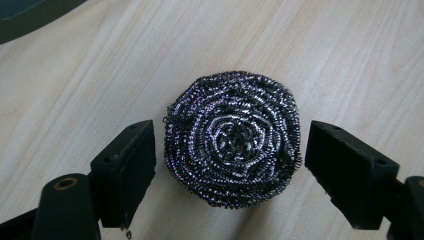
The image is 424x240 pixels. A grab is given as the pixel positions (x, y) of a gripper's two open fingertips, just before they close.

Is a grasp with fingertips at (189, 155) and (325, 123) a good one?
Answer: No

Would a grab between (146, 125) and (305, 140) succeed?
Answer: Yes

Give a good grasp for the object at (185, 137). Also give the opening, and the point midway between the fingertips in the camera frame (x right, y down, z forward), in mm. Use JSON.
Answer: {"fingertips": [[206, 67], [246, 216]], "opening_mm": 79, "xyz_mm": [7, 10, 111]}

